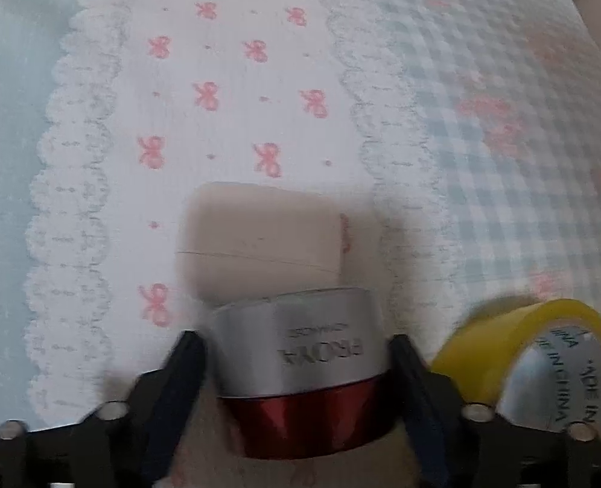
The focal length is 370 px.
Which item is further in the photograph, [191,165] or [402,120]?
[402,120]

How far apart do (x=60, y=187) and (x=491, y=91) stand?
0.22 metres

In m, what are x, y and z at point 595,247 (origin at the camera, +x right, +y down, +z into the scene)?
(0.165, 0.001, 0.160)

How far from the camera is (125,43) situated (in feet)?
0.47

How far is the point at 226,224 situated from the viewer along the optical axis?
0.422 ft

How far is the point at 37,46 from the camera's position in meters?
0.14

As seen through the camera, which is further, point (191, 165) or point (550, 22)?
point (550, 22)

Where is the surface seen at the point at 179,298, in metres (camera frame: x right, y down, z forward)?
(-0.040, 0.018, 0.119)

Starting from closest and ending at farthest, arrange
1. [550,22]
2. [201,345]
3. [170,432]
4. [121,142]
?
[170,432]
[201,345]
[121,142]
[550,22]

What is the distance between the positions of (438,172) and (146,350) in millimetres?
135

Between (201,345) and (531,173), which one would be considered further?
(531,173)

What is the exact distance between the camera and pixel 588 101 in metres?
0.21

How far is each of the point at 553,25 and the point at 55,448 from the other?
16.35 inches

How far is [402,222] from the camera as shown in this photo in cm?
14.1

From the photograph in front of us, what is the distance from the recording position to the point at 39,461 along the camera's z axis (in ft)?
0.18

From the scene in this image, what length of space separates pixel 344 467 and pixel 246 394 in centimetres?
5.2

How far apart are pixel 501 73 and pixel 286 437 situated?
22.2cm

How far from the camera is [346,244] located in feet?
0.44

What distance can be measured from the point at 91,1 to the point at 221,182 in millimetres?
143

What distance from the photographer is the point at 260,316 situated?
9.6 cm

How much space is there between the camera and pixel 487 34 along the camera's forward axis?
0.644 ft

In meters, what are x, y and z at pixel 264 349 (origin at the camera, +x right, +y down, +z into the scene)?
(-0.009, 0.027, 0.093)

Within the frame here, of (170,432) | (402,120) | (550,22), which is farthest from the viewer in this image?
(550,22)
